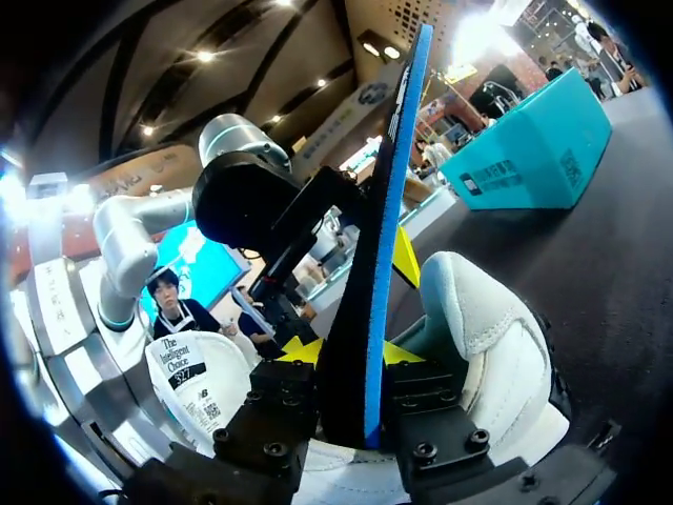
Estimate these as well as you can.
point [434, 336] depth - 100 millimeters
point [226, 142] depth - 203 millimeters
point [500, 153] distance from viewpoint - 250 millimeters
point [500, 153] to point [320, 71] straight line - 6867 millimeters
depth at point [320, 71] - 4592 millimeters
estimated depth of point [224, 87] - 3422 millimeters
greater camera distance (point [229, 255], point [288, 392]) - Point [229, 255]
